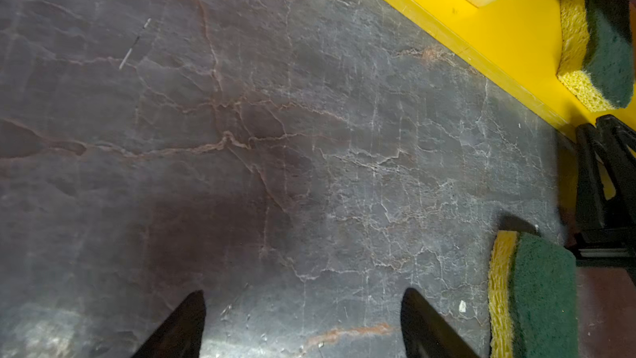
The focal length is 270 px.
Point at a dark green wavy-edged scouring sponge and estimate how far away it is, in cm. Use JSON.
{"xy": [531, 277], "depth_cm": 18.1}
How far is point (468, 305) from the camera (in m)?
0.184
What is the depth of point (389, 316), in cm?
15.7
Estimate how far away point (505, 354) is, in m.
0.180
